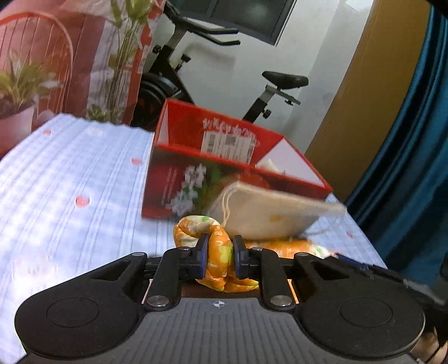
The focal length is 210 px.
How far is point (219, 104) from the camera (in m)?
1.305
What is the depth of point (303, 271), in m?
0.079
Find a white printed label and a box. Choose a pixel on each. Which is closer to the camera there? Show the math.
White printed label: at (231, 147), depth ≈ 50.0 cm
Box: at (193, 167), depth ≈ 26.4 cm
Compare the depths: 26.4 < 50.0
Closer to the camera: box
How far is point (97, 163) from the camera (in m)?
0.363
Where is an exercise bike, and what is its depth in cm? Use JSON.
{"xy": [161, 84], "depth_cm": 99.1}
